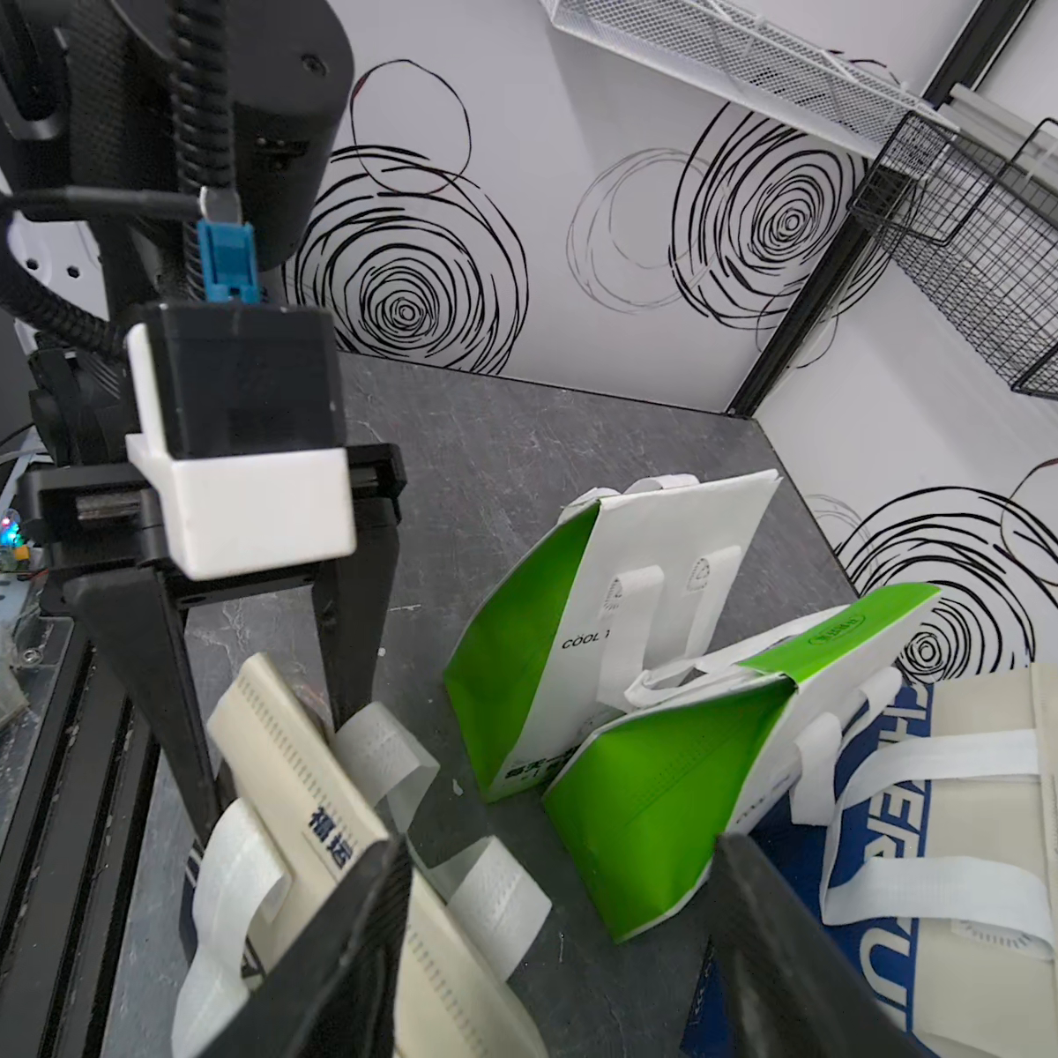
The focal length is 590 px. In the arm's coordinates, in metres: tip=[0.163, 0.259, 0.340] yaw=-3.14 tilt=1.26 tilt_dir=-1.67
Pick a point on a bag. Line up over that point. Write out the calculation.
Bag: pixel (609, 604)
Going straight down, the gripper lands at: (486, 945)
Error right in the picture ≈ 0.062 m
Error up in the picture ≈ 0.153 m
Picture right, in the arm's axes = (cos(yaw), sin(yaw)) = (cos(-3.14), sin(-3.14)) = (-1.000, -0.002)
Picture up, in the arm's axes = (-sin(yaw), cos(yaw)) = (0.002, -1.000)
Move = error right · picture right + error up · picture up = 0.062 · (-1.000, -0.002) + 0.153 · (0.002, -1.000) = (-0.062, -0.153) m
Target = tip + move = (0.163, 0.259) + (-0.062, -0.153) = (0.101, 0.106) m
Length of the move = √((-0.062)² + (-0.153)²) = 0.165 m
Lined up before moving (within 0.02 m)? 0.165 ≥ 0.02, so no
